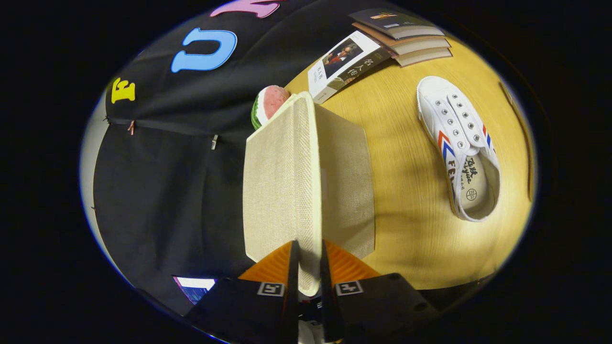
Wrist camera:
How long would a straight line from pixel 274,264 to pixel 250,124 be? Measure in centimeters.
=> 104.8 centimeters.
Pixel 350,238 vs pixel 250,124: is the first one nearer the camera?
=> Yes.
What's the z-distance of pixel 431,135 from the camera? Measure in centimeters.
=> 17.6 centimeters.
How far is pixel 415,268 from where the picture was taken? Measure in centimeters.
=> 18.4 centimeters.
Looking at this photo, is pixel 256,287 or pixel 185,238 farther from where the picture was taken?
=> Pixel 185,238.
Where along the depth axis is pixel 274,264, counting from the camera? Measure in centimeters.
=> 9.5 centimeters.
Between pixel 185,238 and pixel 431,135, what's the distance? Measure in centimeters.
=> 118.1 centimeters.
